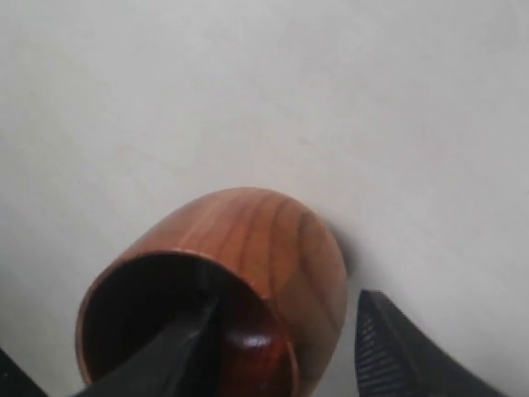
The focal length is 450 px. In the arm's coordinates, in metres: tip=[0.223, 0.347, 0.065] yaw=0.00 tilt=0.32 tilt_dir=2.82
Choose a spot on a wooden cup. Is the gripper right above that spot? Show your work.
Wooden cup: at (251, 246)
Spot straight below the gripper: (291, 322)
Gap right in the image ≈ -0.012 m
Gap up in the image ≈ 0.019 m
Image right, in the arm's axes = (cos(yaw), sin(yaw)) = (cos(0.00), sin(0.00)) = (1.000, 0.000)
Image up, in the arm's axes = (-sin(yaw), cos(yaw)) = (0.000, 1.000)
Move = gap right · image right + gap up · image up = -0.012 · (1.000, 0.000) + 0.019 · (0.000, 1.000) = (-0.012, 0.019) m
Goal = tip + move = (0.223, 0.347) + (-0.012, 0.019) = (0.211, 0.366) m
Length of the move = √((-0.012)² + 0.019²) = 0.022 m
Lined up (within 0.02 m)? 0.022 ≥ 0.02, so no
